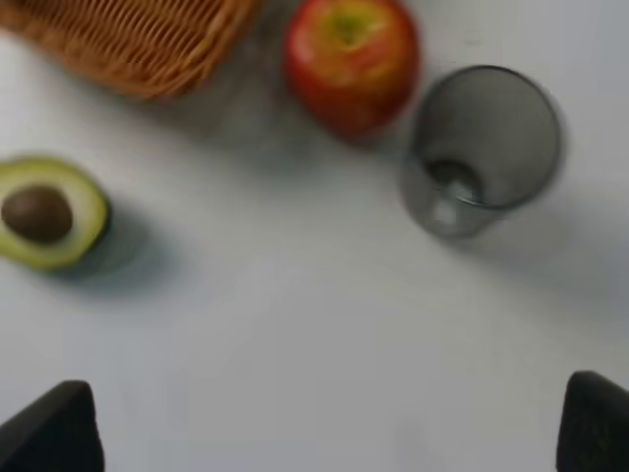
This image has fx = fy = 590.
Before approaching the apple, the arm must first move 1.7 centimetres to the right and 4.2 centimetres up.
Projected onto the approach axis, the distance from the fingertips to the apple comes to 22.8 centimetres.
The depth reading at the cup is 35.0 centimetres.
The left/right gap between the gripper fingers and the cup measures 9.6 centimetres to the right.
